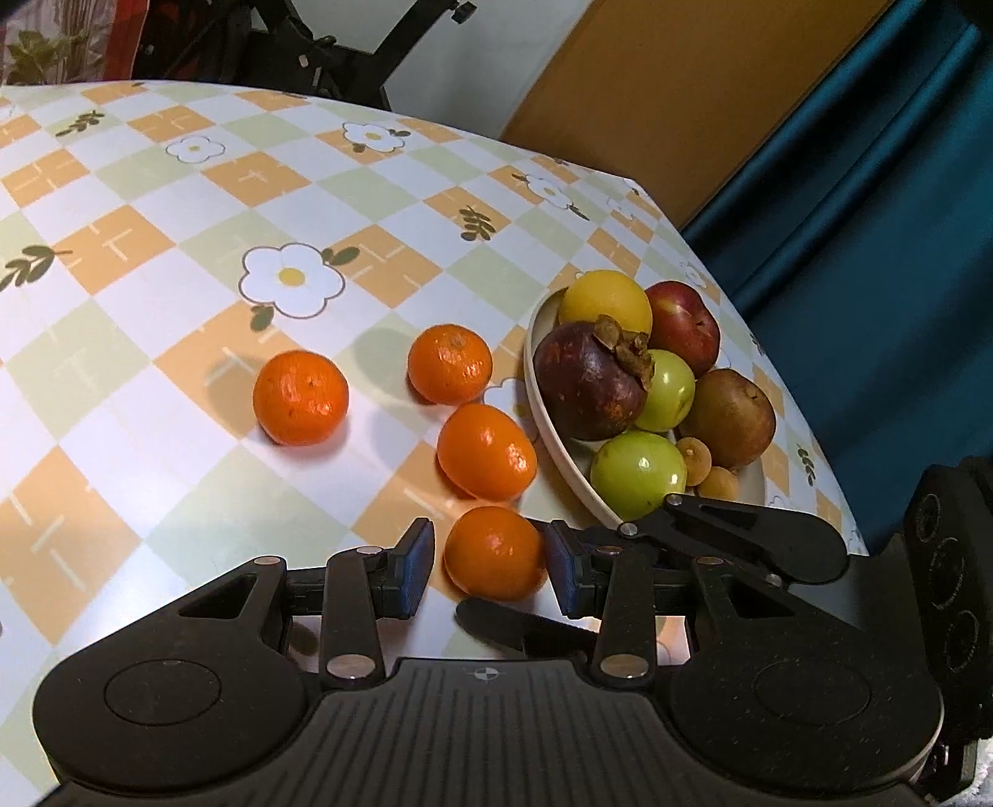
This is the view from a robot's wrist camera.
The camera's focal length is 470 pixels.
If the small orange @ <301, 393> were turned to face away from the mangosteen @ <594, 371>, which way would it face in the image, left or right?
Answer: Left
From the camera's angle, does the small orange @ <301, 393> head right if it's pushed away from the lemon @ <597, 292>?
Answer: No
